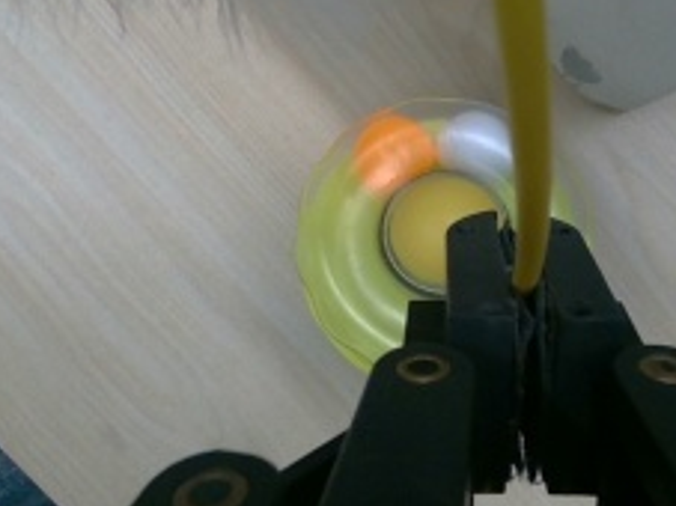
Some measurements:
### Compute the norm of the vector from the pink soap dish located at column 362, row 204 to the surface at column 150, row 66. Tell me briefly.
I can't spot any pink soap dish.

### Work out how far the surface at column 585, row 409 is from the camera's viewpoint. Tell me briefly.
The surface at column 585, row 409 sits 3.0 in from the camera.

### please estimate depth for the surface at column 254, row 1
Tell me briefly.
The depth of the surface at column 254, row 1 is 10.3 in.

